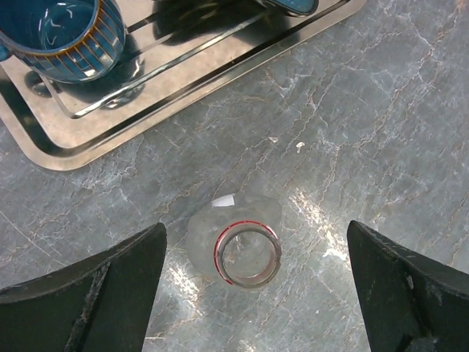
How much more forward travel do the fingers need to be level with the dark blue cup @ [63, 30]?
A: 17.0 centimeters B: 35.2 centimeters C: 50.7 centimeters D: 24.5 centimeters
A
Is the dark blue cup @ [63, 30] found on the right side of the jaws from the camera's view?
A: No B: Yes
A
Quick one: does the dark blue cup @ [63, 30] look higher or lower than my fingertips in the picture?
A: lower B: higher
B
